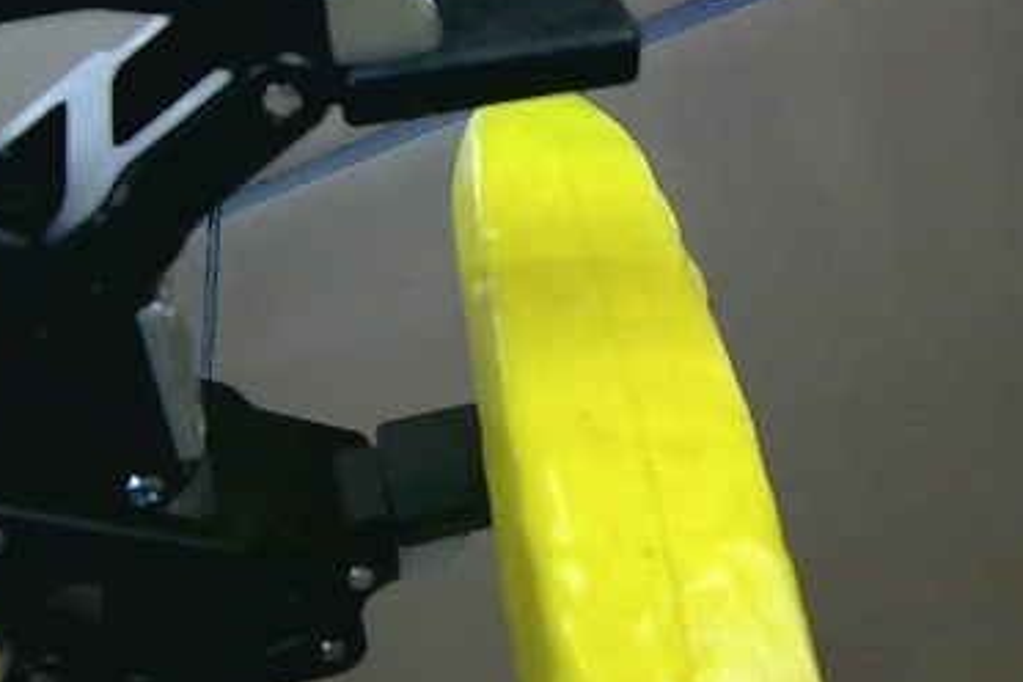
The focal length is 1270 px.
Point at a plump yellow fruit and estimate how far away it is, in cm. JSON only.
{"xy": [664, 644], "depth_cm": 12.1}
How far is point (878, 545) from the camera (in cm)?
33.4
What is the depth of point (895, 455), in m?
0.34
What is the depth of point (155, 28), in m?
0.15
